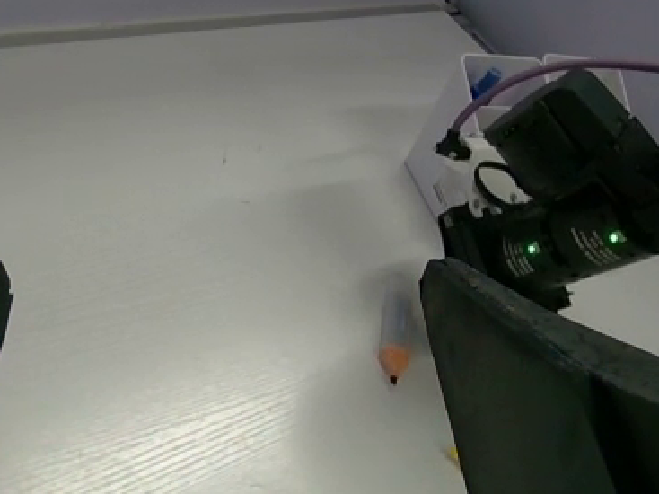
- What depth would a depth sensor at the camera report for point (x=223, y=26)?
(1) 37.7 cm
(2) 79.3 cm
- (2) 79.3 cm
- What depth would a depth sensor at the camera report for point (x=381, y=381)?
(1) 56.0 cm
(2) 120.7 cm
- (1) 56.0 cm
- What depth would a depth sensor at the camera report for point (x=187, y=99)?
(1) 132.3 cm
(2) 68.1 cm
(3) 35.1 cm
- (2) 68.1 cm
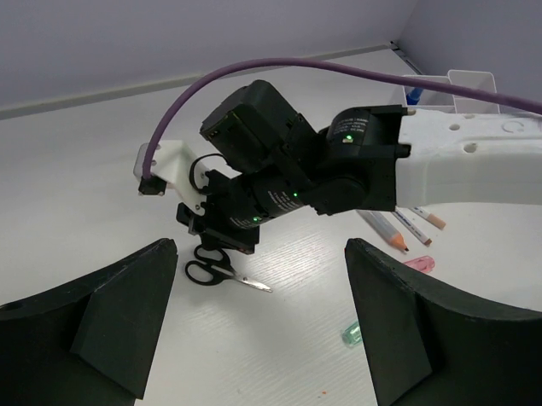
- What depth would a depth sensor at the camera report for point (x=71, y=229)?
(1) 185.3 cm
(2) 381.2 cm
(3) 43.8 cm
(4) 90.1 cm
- (3) 43.8 cm
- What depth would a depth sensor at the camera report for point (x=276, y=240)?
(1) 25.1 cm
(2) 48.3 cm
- (2) 48.3 cm
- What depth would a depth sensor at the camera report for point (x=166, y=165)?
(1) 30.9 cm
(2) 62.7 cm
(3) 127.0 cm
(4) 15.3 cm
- (1) 30.9 cm
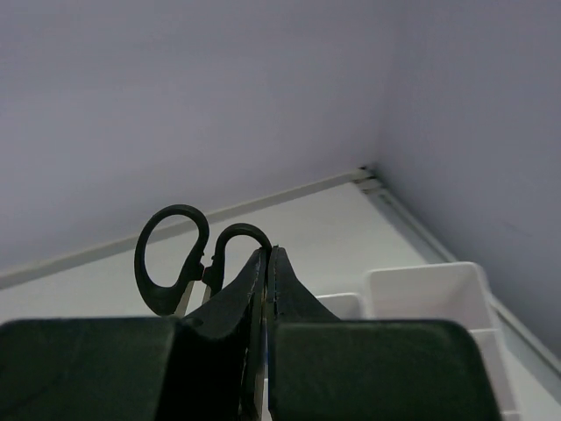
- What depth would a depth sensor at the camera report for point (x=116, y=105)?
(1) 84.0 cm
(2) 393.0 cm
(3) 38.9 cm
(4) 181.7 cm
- (3) 38.9 cm
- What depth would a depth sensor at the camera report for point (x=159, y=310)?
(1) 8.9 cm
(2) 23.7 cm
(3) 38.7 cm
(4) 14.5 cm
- (4) 14.5 cm
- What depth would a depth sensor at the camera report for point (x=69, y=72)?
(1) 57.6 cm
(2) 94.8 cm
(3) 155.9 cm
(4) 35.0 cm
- (4) 35.0 cm
